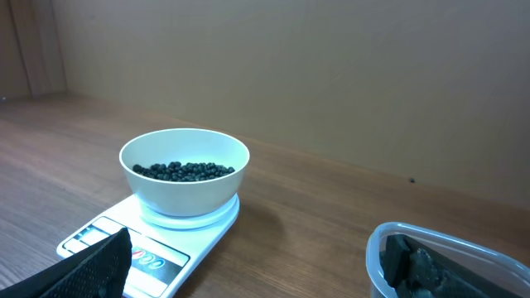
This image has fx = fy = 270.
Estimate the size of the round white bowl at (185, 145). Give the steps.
Real size: about 13.4 cm
Edge pixels: (125, 172), (243, 172)
Size in the image = 243 - 125 = 118 px
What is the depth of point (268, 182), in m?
0.507
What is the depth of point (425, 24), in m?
0.476
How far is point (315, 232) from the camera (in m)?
0.393
